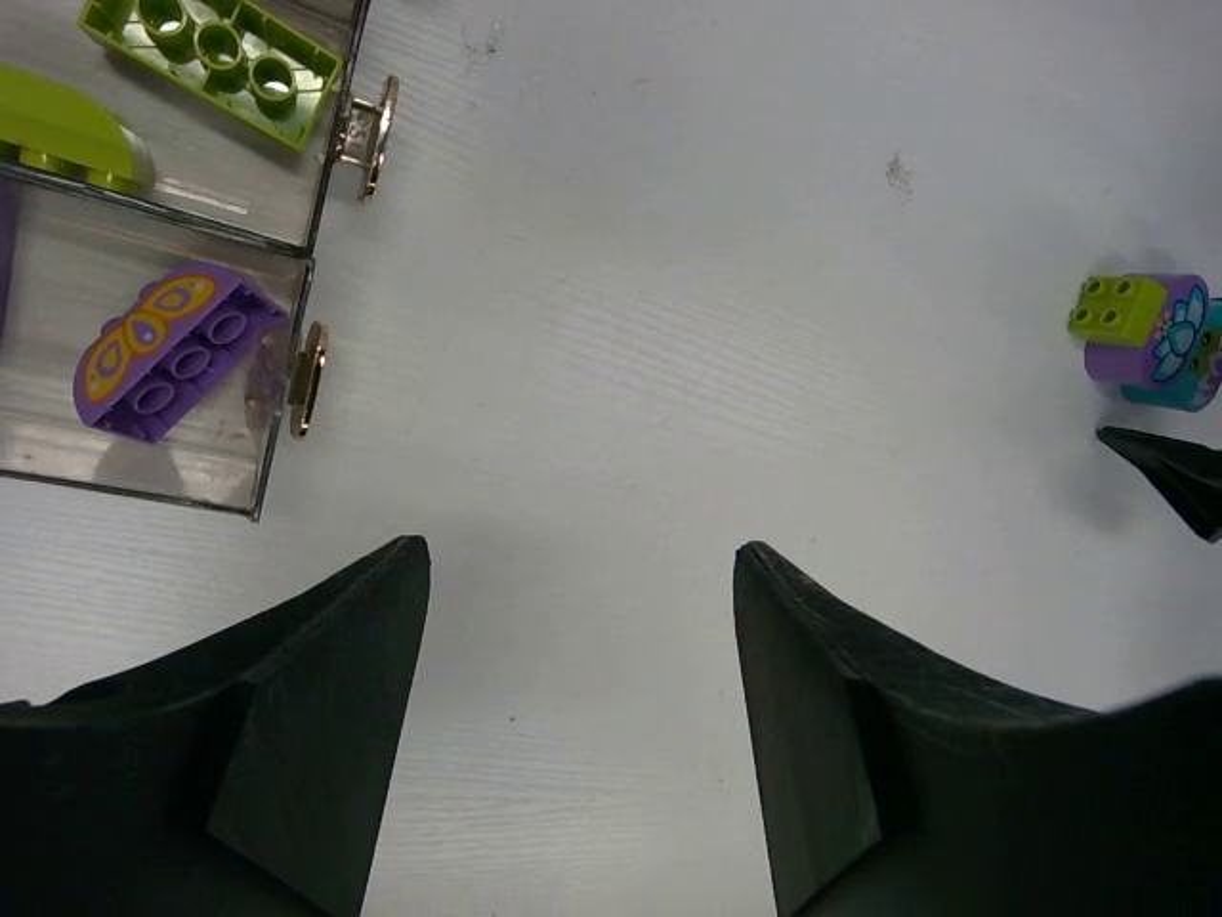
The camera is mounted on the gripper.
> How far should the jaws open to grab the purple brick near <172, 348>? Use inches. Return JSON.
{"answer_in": 1.5}
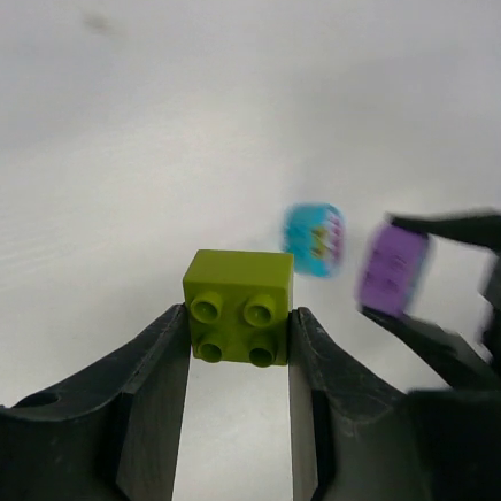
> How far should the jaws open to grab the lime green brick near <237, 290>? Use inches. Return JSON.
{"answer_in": 1.2}
